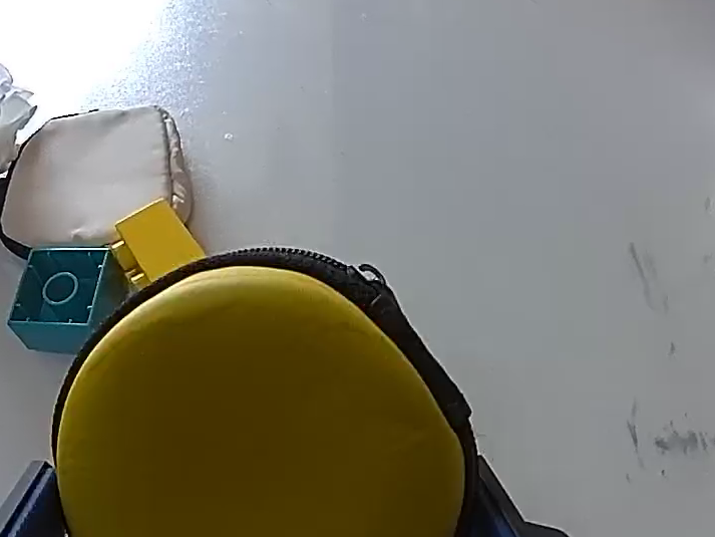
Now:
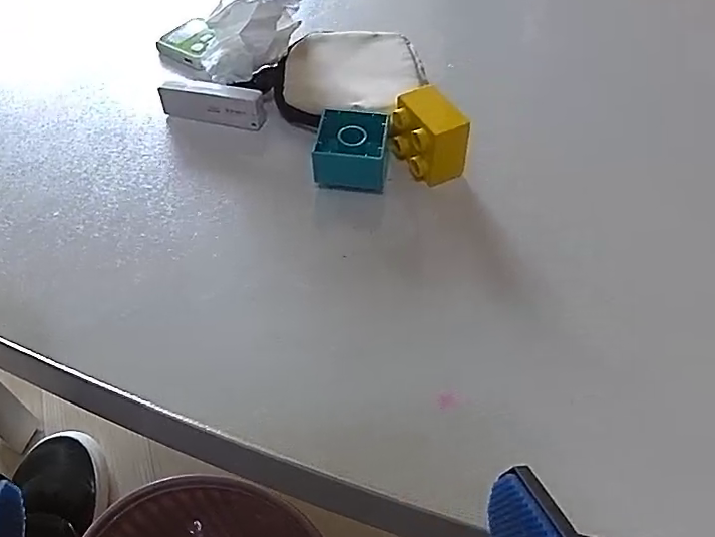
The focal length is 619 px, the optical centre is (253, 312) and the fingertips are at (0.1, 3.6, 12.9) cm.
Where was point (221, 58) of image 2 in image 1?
out of view
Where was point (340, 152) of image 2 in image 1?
[40, 318]
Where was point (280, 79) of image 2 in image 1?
[2, 197]
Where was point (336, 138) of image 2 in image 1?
[40, 295]
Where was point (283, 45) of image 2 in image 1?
[6, 149]
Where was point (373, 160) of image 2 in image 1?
[78, 327]
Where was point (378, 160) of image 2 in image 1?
[84, 327]
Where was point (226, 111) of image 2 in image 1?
out of view
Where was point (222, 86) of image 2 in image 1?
out of view
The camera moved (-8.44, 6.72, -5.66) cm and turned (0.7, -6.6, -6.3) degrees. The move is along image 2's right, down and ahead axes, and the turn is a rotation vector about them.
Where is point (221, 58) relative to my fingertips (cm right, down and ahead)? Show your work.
Match in image 1: out of view, so can't triangulate
Depth by eye ≈ 30.4 cm
Right of the camera ≈ -1.7 cm
Down from the camera ≈ -13.2 cm
Offset = (right, down, depth) - fingertips = (-1.7, -13.2, 30.4) - (0.1, 3.6, 12.9) = (-1.8, -16.8, 17.5) cm
Between the fingers? no
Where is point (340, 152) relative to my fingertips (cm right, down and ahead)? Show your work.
Match in image 1: (40, 318)
Lens distortion: small
Corrected for the turn = (40, 318) rotated by (-0.7, 6.6, 6.3) degrees = (117, 306)
Disparity in x = 117 - 340 = -223 px
Pixels from centre = 117 - 253 = -136 px
Depth = (focal length · move right - pixels from centre · move ahead) / disparity = (619 · (-8.44) - (-136) · (-5.66)) / (-223) = (-5224.36 - 769.76) / (-223) = -5994.12 / (-223) = 26.9 cm
Right of the camera ≈ 3.9 cm
Down from the camera ≈ -7.2 cm
Offset = (right, down, depth) - fingertips = (3.9, -7.2, 26.9) - (0.1, 3.6, 12.9) = (3.8, -10.8, 14.0) cm
Between the fingers? no
